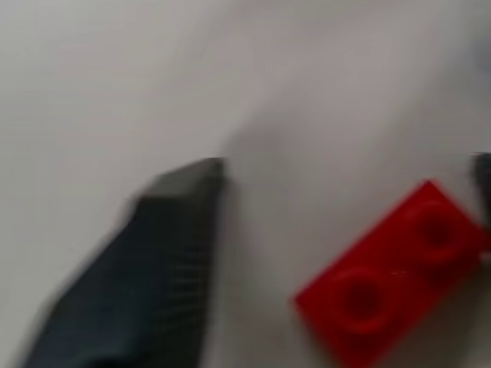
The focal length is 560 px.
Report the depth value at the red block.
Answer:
Roughly 3.5 in from the viewpoint.
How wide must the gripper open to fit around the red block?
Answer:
About 0.6 in.
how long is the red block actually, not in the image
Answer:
It comes to about 1.2 in.
